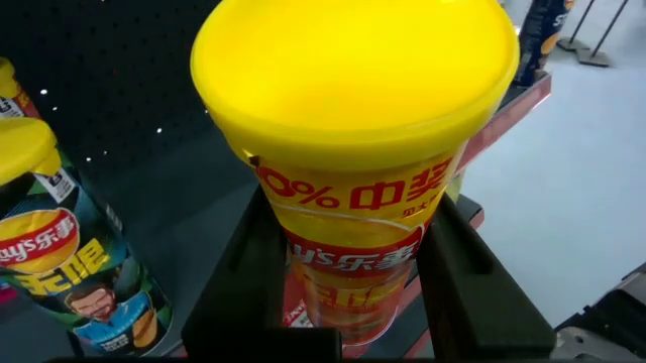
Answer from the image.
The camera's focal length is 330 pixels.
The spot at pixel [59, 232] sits 17 centimetres from the camera.
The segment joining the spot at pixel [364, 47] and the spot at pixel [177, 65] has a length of 46 centimetres.
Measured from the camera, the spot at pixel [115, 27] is 38 centimetres away.
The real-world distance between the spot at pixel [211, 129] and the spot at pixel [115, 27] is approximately 18 centimetres.
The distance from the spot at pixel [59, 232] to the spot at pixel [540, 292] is 161 centimetres.
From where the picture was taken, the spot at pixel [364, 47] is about 6 centimetres away.
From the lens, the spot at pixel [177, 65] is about 44 centimetres away.
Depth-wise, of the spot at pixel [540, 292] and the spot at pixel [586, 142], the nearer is the spot at pixel [540, 292].
